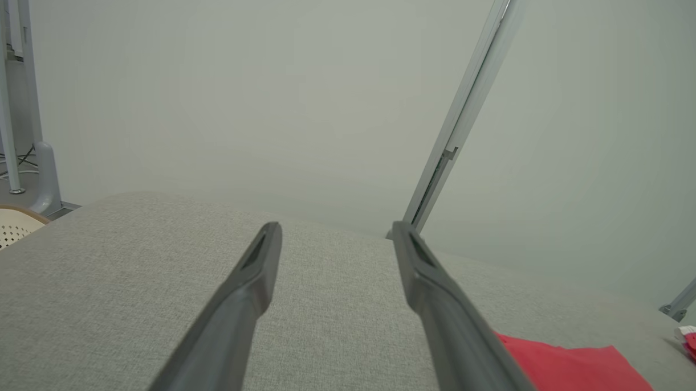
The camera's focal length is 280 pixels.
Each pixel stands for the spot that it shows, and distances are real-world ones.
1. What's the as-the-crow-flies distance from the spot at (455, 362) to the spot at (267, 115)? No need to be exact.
0.69 m
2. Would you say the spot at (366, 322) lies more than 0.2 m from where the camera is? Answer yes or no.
Yes
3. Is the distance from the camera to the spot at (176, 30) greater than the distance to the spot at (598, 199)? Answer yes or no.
No
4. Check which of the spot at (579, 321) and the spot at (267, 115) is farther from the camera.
The spot at (267, 115)
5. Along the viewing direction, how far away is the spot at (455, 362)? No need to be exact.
0.06 m
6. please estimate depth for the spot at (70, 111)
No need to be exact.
0.65 m
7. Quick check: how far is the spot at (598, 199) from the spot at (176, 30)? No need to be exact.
1.15 m
